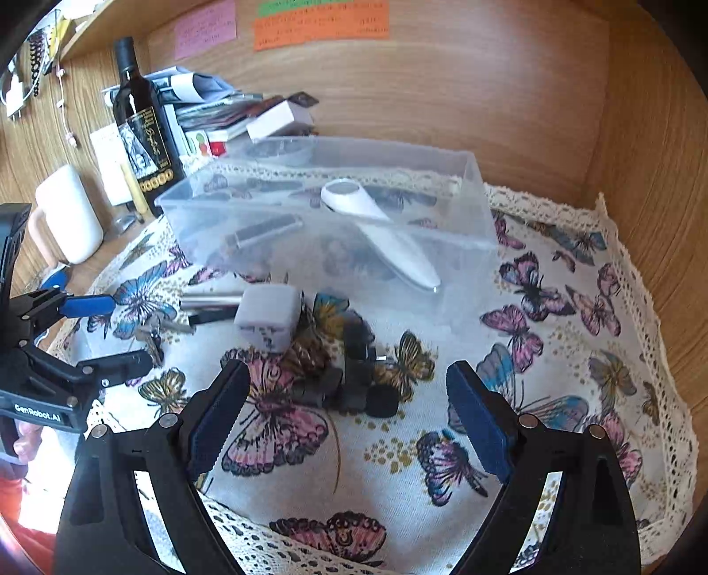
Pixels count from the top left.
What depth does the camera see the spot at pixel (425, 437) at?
13.1 cm

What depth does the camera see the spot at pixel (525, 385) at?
14.4 cm

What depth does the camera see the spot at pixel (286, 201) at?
30.3 cm

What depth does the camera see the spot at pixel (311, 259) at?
17.7 cm

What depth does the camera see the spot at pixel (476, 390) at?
8.3 cm

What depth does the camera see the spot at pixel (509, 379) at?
14.9 cm

